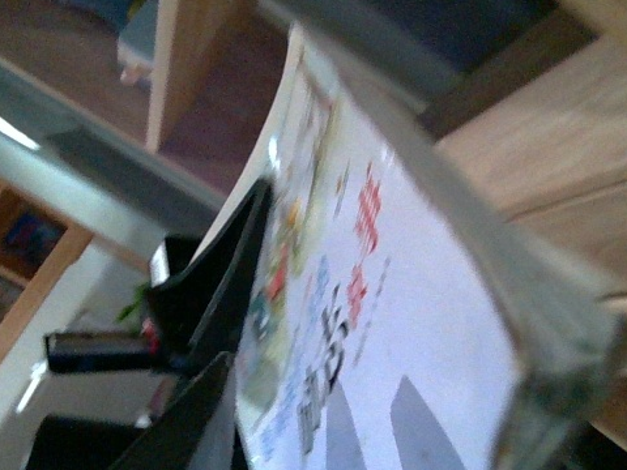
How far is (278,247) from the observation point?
177 millimetres

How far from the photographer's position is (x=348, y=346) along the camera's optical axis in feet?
0.362

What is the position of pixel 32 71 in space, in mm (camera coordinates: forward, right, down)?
(765, -413, -240)

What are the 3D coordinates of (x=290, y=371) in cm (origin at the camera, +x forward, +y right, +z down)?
(14.1, -0.6, 3.7)

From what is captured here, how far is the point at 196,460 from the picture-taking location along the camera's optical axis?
0.074m

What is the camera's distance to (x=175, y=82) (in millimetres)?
603

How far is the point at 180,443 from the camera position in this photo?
0.072 m

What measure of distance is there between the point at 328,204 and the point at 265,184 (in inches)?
2.55

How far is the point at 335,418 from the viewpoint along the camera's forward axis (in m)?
0.109

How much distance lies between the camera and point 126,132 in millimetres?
783

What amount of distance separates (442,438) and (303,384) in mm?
60

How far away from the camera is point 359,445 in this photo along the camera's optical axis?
0.315 feet

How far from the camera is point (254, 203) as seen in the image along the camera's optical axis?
20.1 cm

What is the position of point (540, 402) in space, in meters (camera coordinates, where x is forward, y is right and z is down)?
(0.066, 0.029, 0.022)

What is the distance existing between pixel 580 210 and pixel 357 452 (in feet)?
1.212
